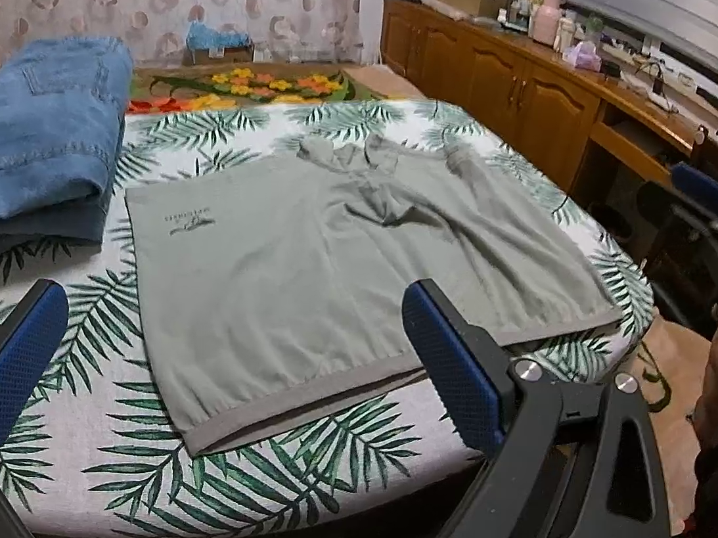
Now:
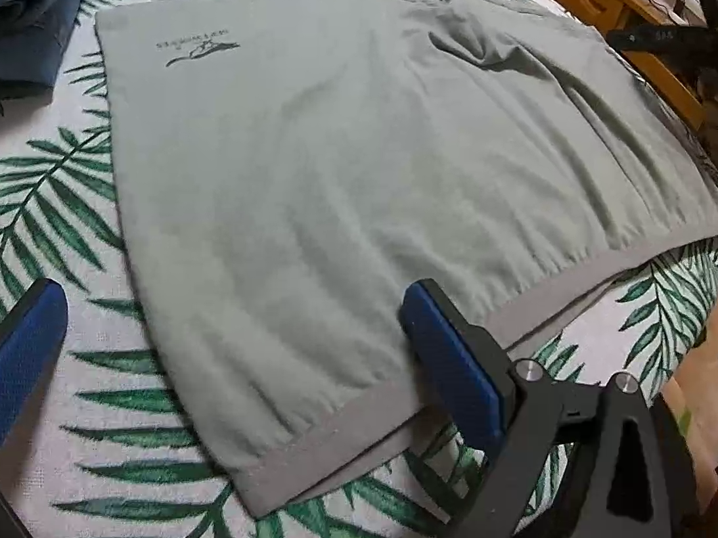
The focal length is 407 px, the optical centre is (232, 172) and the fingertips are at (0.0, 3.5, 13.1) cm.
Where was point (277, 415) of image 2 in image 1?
[204, 409]
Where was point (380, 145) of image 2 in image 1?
[287, 288]
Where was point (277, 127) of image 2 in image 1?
[229, 276]
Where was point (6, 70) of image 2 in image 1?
[73, 231]
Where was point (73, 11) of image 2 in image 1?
[111, 186]
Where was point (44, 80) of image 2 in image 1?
[96, 238]
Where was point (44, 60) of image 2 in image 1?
[95, 225]
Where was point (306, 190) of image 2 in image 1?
[236, 314]
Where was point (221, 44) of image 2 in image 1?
[204, 220]
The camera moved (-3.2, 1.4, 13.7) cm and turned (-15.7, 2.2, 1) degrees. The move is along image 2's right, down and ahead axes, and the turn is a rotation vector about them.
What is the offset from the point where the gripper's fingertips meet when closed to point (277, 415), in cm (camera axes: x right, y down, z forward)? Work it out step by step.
Same point in image 1: (204, 409)
Lens distortion: too large to triangulate
Depth by eye ~ 8.8 cm
Right of the camera ~ 1.1 cm
Down from the camera ~ 6.1 cm
From the fingertips = (right, down, depth) - fingertips = (1.1, 6.1, 8.8) - (0.0, 3.5, 13.1) = (1.1, 2.6, -4.3) cm
Would closing now pinch that exact spot? maybe
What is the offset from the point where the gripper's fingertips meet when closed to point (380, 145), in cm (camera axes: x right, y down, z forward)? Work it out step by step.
Same point in image 1: (287, 288)
Lens distortion: small
With the camera's turn undone = (287, 288) rotated by (15.7, -2.2, -1) degrees = (270, 172)
Shift in x = 270 - 380 = -110 px
Pixels from centre = 270 - 232 = 38 px
Depth = (focal length * move right - pixels from centre * move ahead) / shift = (407 * (-3.2) - 38 * 13.7) / (-110) = (-1302.4 - 520.6) / (-110) = -1823 / (-110) = 16.6 cm
Right of the camera ~ 6.3 cm
Down from the camera ~ -1.2 cm
From the fingertips = (right, down, depth) - fingertips = (6.3, -1.2, 16.6) - (0.0, 3.5, 13.1) = (6.3, -4.7, 3.5) cm
Would closing now pinch that exact spot? no
